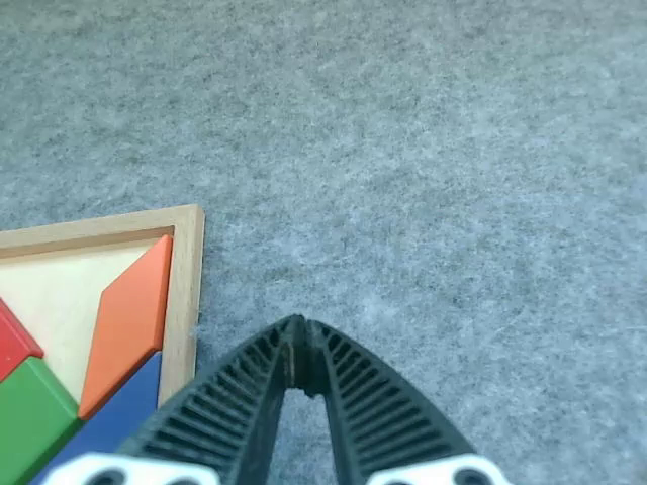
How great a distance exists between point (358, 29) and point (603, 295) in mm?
181

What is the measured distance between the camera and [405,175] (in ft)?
0.660

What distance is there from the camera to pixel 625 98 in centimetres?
20.4

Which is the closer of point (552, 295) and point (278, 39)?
point (552, 295)

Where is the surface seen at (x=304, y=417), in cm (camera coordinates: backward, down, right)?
(-15.9, 6.1, -1.1)

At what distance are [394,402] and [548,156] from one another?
14.7 cm

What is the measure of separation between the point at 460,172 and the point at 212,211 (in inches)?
4.39

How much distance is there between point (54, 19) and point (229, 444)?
0.324 meters

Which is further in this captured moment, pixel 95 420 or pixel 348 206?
pixel 348 206

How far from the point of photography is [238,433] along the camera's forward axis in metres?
0.087

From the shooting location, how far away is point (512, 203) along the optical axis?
18.7 centimetres

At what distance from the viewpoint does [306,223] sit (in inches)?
7.74

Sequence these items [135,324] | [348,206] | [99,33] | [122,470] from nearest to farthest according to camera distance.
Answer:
1. [122,470]
2. [135,324]
3. [348,206]
4. [99,33]

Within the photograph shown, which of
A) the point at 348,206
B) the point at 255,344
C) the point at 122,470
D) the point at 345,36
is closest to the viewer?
the point at 122,470

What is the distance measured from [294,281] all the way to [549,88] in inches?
5.82

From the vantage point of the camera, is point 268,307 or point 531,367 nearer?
point 531,367

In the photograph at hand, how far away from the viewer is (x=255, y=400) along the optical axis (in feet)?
0.313

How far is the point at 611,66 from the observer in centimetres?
21.4

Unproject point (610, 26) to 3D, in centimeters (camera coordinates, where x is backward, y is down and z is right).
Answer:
(-22.6, -10.7, 13.6)

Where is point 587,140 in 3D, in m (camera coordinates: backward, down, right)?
(-0.196, -0.044, 0.108)

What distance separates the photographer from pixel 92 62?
0.886 feet

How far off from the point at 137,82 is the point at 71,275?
0.119 metres

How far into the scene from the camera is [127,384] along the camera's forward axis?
16.5 cm
